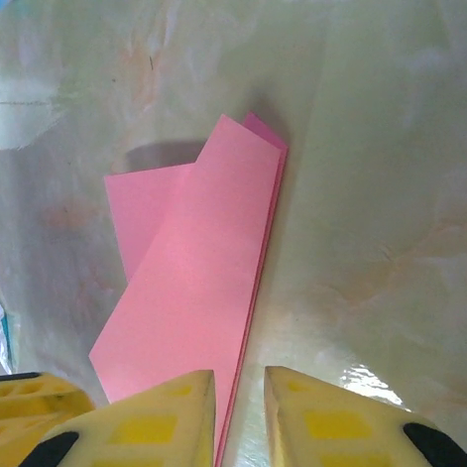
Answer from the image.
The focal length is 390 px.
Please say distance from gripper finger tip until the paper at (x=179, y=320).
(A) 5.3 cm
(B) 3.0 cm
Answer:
(A)
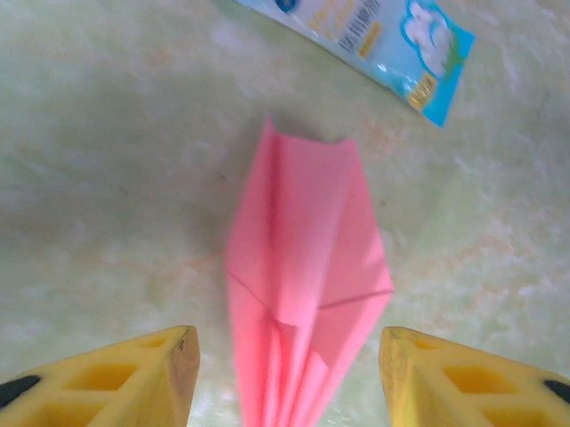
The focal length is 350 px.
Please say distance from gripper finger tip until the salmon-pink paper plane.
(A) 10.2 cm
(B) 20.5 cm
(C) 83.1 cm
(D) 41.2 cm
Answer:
(A)
